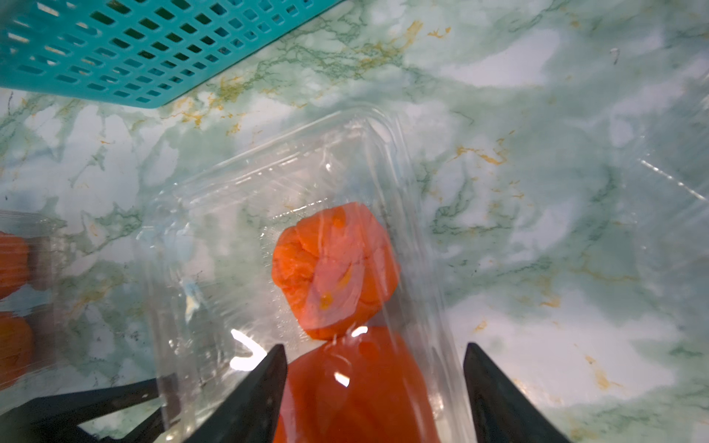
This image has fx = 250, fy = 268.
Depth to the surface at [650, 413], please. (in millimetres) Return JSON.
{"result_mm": 125}
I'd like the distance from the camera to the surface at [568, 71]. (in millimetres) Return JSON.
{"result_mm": 141}
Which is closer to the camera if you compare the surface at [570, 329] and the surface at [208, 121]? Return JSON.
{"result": "surface at [570, 329]"}
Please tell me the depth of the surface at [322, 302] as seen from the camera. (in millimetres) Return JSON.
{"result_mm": 111}
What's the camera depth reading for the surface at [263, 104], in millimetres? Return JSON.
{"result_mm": 184}
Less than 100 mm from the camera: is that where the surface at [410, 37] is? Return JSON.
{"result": false}
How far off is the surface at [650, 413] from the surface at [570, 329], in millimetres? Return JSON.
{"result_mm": 50}
